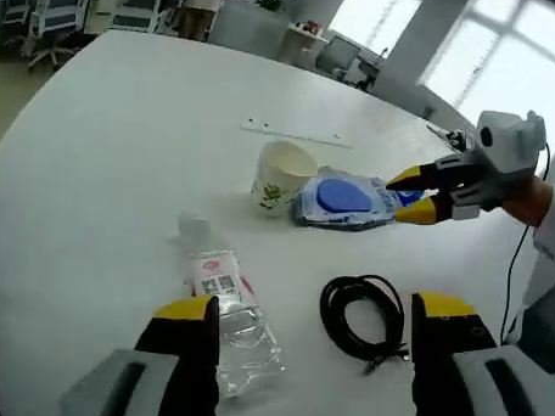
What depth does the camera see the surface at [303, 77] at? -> 924 millimetres
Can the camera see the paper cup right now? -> yes
